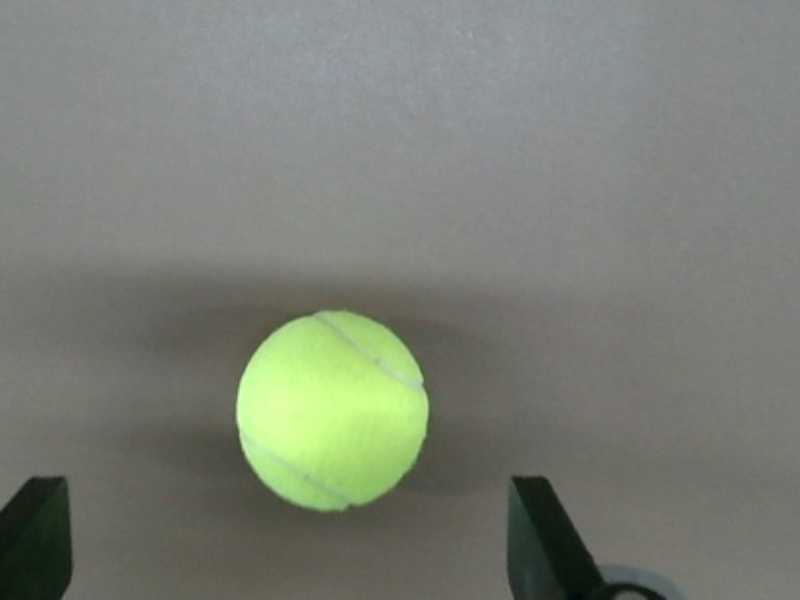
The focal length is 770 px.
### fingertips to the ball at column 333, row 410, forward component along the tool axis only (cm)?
Still 8.4 centimeters.

